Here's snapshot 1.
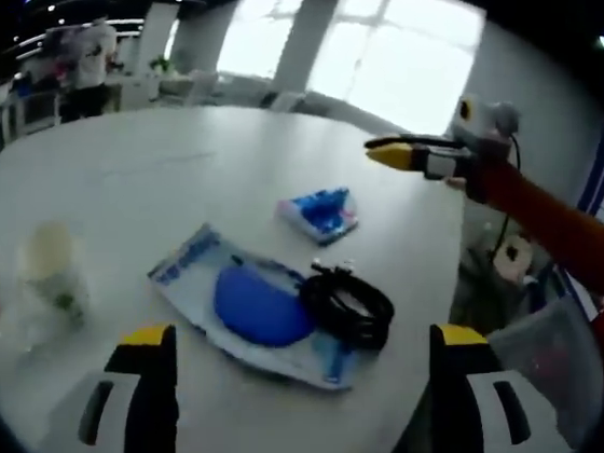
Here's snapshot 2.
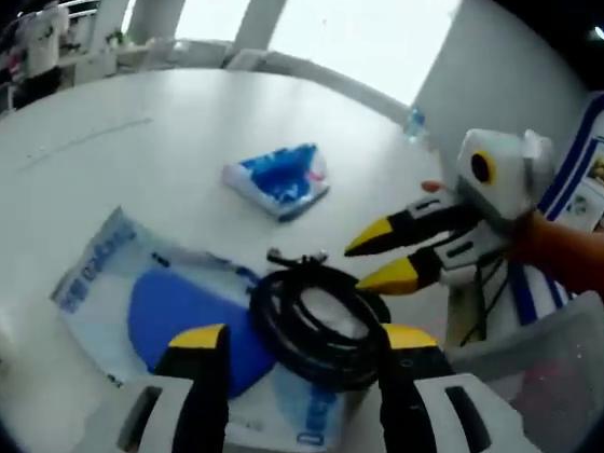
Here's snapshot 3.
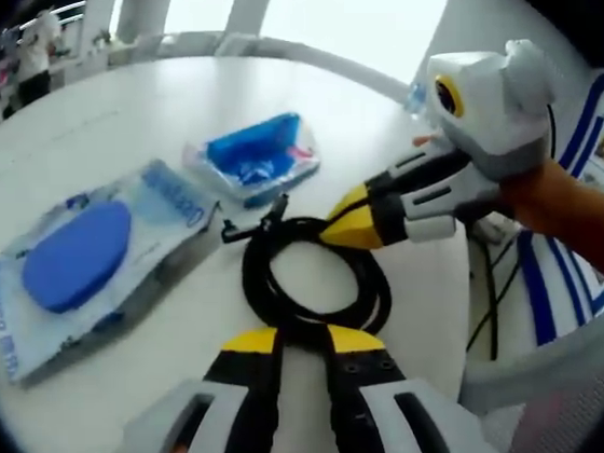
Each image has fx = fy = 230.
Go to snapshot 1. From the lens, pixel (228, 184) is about 399 mm away.
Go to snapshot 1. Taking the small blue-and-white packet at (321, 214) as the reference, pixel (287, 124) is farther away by 655 mm.
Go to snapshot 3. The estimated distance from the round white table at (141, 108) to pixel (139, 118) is 51 mm.
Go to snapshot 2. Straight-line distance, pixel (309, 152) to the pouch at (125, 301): 281 mm.
